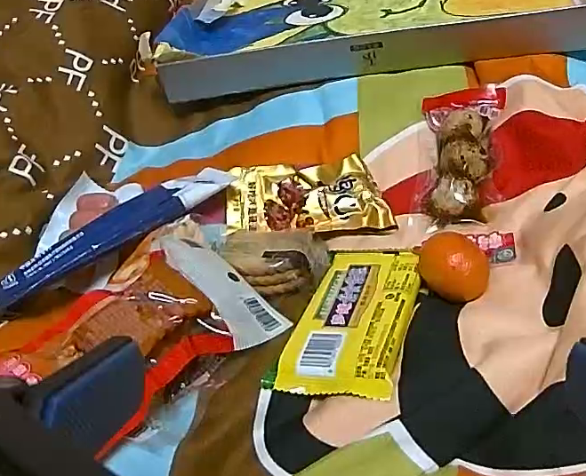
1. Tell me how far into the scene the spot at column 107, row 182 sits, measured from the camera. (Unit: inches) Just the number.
19.7
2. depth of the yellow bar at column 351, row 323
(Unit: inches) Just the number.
12.0
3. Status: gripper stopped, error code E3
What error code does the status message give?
The error code is E3.
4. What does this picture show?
It shows an assortment of packaged snacks and other small items scattered on a colourful cartoon-patterned fabric.
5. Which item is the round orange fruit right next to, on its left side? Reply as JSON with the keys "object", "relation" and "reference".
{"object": "round orange fruit", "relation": "next to", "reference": "yellow packet"}
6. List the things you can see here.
There is an orange fruit, a yellow packet, a gold packet, a clear packet with brown round pieces, a long blue packet, a red and clear food package, other small wrapped snacks, a box with a cartoon picture and patterned fabric.
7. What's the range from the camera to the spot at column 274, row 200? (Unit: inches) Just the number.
16.8
